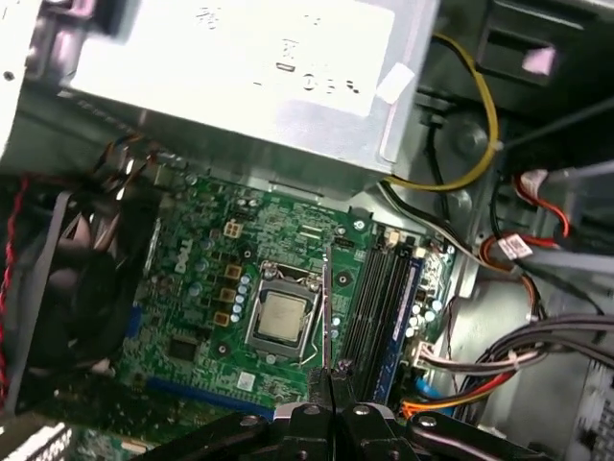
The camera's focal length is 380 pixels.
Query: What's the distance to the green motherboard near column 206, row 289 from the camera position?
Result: about 28.9 cm
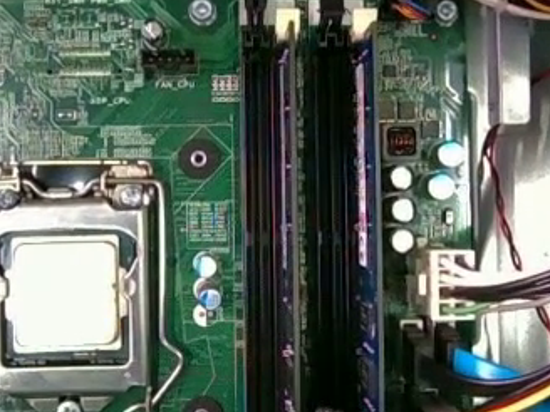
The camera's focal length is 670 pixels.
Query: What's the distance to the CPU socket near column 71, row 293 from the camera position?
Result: about 18.6 cm
